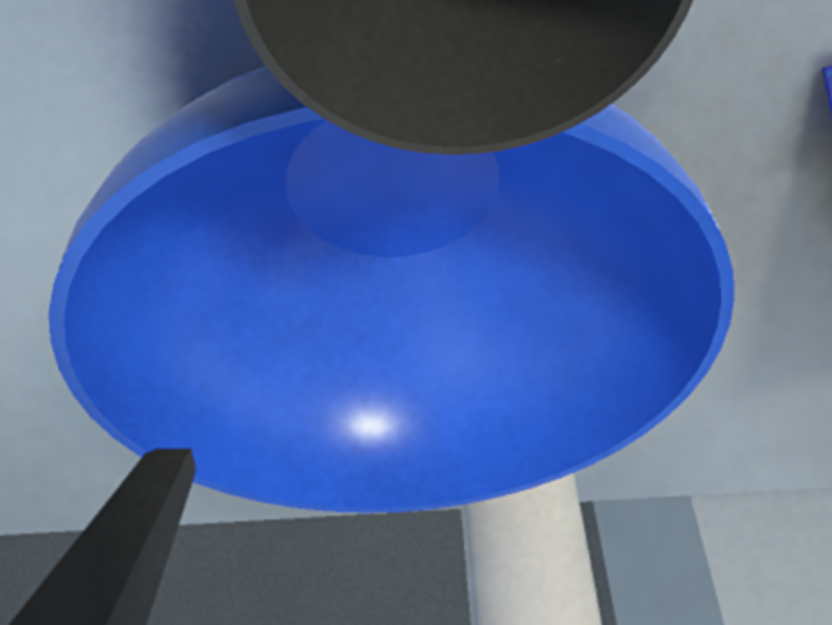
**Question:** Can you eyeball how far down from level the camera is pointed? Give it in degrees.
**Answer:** 38 degrees.

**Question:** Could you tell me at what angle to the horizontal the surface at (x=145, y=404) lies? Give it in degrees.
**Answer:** 76 degrees.

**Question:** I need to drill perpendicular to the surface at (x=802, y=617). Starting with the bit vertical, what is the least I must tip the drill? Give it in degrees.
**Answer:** 90 degrees.

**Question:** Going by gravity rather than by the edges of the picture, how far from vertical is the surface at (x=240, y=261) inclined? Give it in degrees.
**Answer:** 53 degrees.

